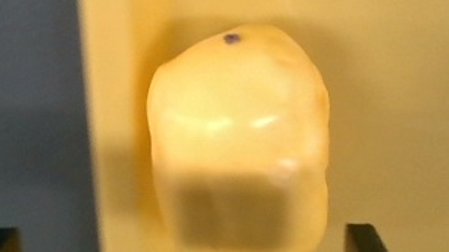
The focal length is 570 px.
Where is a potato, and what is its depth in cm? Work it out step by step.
Pixel: (239, 146)
Edge pixels: (150, 153), (329, 153)
Size in pixels = 329 − 150 = 179 px
Actual size ≈ 5.2 cm
Distance from the camera = focal length × actual size / size in pixels = 570 × 5.2 / 179 = 16.6 cm
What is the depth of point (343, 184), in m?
0.214
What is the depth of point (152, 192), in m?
0.203
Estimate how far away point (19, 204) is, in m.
0.229
